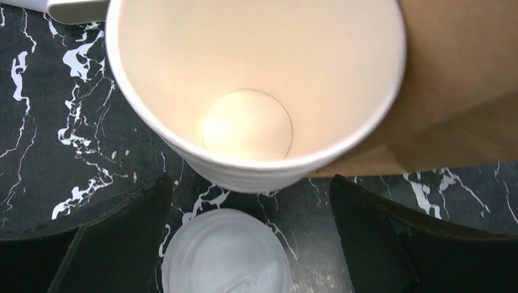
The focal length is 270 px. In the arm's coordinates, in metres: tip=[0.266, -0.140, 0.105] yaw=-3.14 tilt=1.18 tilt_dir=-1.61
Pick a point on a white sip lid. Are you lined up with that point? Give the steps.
White sip lid: at (225, 257)
Where the gripper would land if it went straight down: (241, 199)
Gap right in the picture: about -0.012 m
Gap up in the picture: about -0.047 m
Picture right, in the arm's axes = (cos(yaw), sin(yaw)) = (cos(-3.14), sin(-3.14)) = (-1.000, -0.002)
Picture up, in the arm's axes = (-sin(yaw), cos(yaw)) = (0.002, -1.000)
Move = gap right * picture right + gap up * picture up = -0.012 * (-1.000, -0.002) + (-0.047) * (0.002, -1.000) = (0.012, 0.047) m
New position = tip + move = (0.266, -0.140) + (0.012, 0.047) = (0.278, -0.093) m
Distance to move = sqrt(0.012^2 + 0.047^2) = 0.049 m
Lined up (within 0.02 m)? 0.049 >= 0.02, so no
